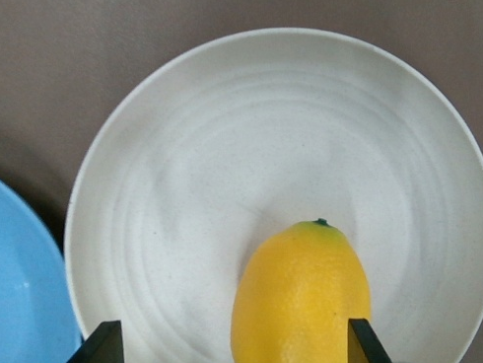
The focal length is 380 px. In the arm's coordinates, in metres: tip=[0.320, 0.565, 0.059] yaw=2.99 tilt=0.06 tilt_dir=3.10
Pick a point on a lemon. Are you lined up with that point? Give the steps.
Lemon: at (303, 284)
Spot straight below the gripper: (235, 314)
Gap right in the image ≈ 0.030 m
Gap up in the image ≈ 0.018 m
Image right, in the arm's axes = (cos(yaw), sin(yaw)) = (cos(2.99), sin(2.99)) = (-0.989, 0.151)
Image up, in the arm's axes = (-sin(yaw), cos(yaw)) = (-0.151, -0.989)
Move = gap right * image right + gap up * image up = 0.030 * (-0.989, 0.151) + 0.018 * (-0.151, -0.989) = (-0.032, -0.013) m
Goal = tip + move = (0.320, 0.565) + (-0.032, -0.013) = (0.288, 0.552) m
Length of the move = sqrt((-0.032)^2 + (-0.013)^2) = 0.035 m
Lined up (within 0.02 m)? 0.035 >= 0.02, so no
